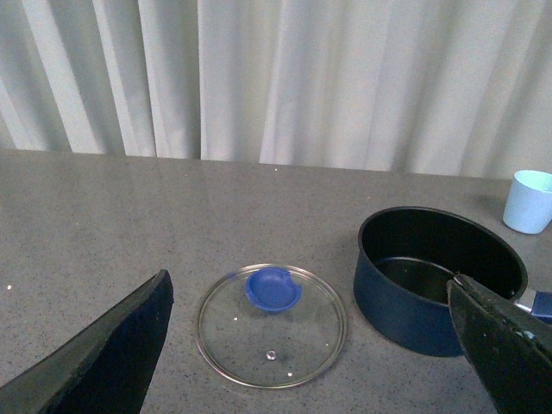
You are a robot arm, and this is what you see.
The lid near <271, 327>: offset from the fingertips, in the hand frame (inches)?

left by 0.5 in, down by 9.1 in, forward by 7.4 in

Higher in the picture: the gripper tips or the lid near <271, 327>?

the gripper tips

